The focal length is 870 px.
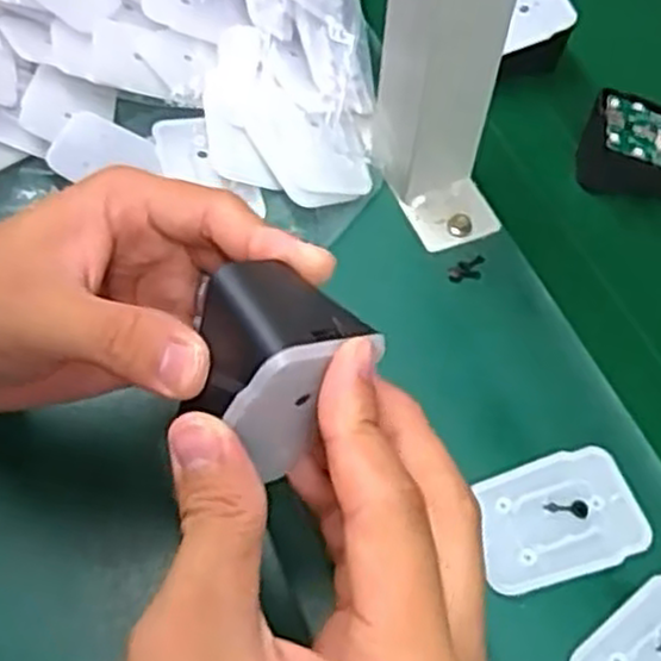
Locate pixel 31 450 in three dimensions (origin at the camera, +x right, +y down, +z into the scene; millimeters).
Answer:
(-127, 49, 374)

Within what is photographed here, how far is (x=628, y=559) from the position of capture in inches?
13.42

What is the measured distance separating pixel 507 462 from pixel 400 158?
6.27 inches

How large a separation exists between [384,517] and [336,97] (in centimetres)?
27.8

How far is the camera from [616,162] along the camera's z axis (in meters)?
0.441

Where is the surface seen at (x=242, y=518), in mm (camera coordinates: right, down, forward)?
(-22, 47, 226)

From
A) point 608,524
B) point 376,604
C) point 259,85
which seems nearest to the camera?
point 376,604

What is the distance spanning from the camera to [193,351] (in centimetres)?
24.3

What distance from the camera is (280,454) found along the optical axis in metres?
0.272

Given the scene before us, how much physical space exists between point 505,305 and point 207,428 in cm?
20.5

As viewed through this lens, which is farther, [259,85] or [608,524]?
[259,85]

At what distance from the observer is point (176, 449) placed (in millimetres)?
234

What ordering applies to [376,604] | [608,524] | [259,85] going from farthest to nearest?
[259,85], [608,524], [376,604]

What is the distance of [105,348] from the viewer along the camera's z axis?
24.5 centimetres

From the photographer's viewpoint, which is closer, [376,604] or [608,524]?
[376,604]

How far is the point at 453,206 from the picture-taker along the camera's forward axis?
0.419 meters

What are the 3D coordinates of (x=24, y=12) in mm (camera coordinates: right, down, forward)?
(-155, -162, 424)

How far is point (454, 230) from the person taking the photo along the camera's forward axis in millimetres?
414

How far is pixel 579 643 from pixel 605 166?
23.3 cm

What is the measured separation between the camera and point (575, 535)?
34.3 centimetres

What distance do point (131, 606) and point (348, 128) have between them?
0.241m

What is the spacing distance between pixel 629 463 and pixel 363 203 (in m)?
0.167

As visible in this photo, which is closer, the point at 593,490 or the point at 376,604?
the point at 376,604
